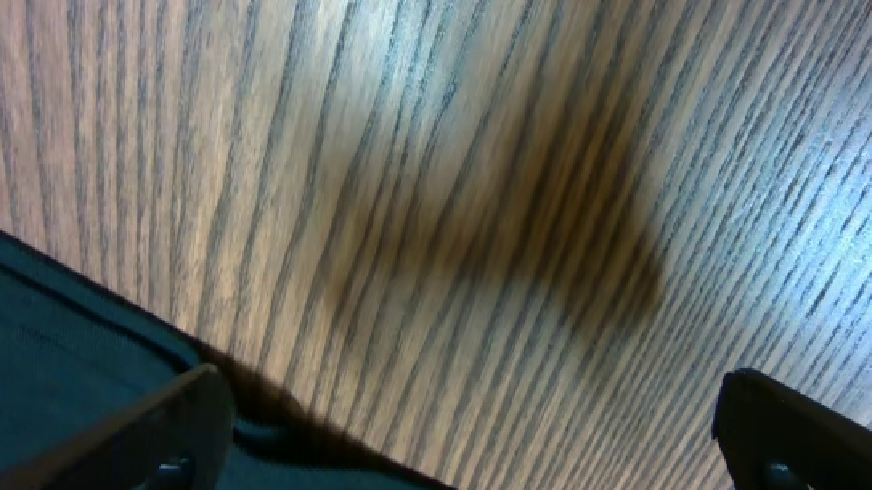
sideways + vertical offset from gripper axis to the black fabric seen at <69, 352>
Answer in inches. It's 4.6 in to the left and 1.1 in down.
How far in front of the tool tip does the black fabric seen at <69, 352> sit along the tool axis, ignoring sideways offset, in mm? 44 mm from the fingertips.
